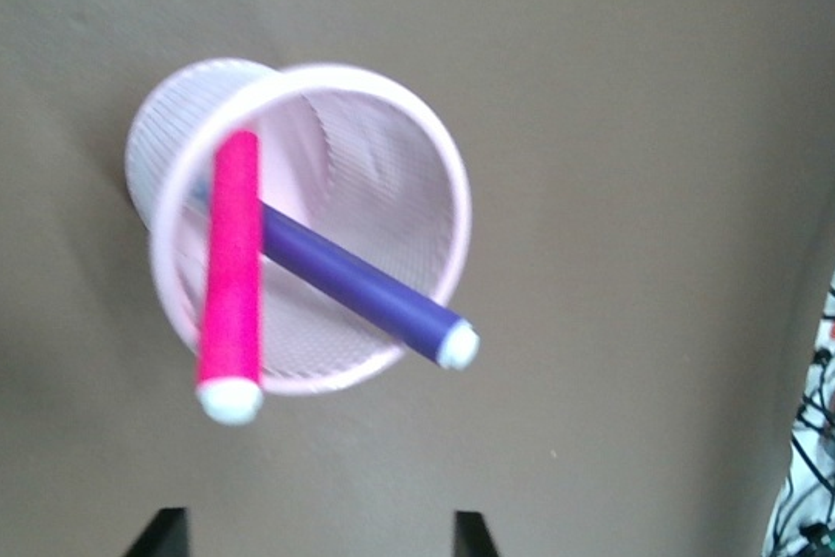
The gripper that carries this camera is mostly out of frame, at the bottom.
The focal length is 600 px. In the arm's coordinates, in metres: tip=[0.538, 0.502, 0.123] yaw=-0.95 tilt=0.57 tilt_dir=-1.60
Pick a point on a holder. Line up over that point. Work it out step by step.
Holder: pixel (361, 145)
Where the gripper would land: (208, 346)
Gap right in the image ≈ 0.054 m
Gap up in the image ≈ 0.088 m
Image right, in the arm's axes = (cos(yaw), sin(yaw)) = (cos(-0.95), sin(-0.95)) = (0.582, -0.813)
Image up, in the arm's axes = (-sin(yaw), cos(yaw)) = (0.813, 0.582)
Move = gap right * image right + gap up * image up = 0.054 * (0.582, -0.813) + 0.088 * (0.813, 0.582) = (0.103, 0.007) m
Target = tip + move = (0.538, 0.502) + (0.103, 0.007) = (0.641, 0.509) m
Length of the move = sqrt(0.103^2 + 0.007^2) = 0.103 m
Lined up already (within 0.02 m)? 0.103 >= 0.02, so no
